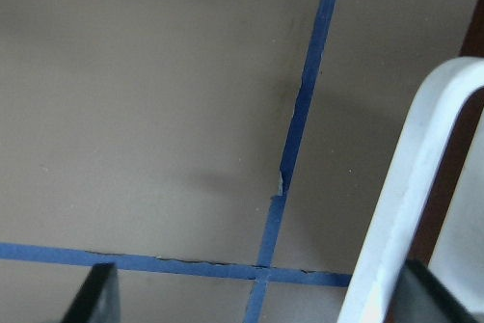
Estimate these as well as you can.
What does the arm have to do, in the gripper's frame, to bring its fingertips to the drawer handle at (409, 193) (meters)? Right 0.046 metres / up 0.034 metres / back 0.021 metres.
